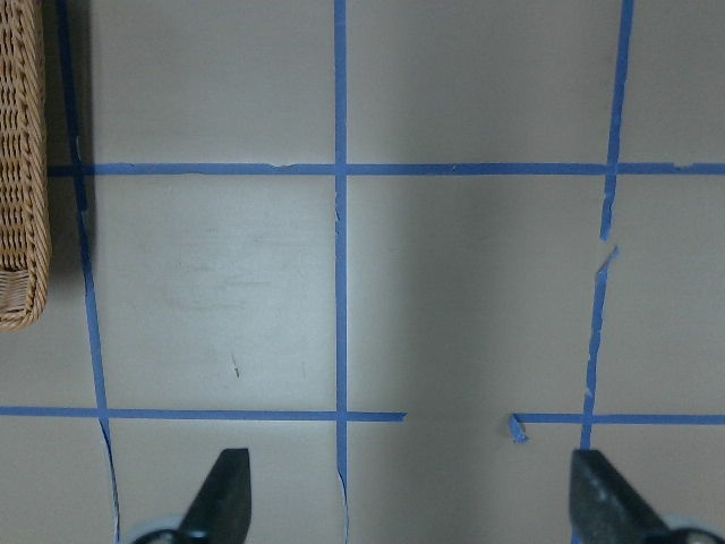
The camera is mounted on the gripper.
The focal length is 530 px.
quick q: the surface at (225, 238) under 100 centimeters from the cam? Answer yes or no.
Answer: Yes.
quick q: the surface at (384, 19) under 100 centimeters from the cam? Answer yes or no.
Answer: Yes.
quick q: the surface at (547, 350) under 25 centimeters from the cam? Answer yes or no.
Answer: No.
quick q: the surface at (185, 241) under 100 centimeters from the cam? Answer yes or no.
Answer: Yes.
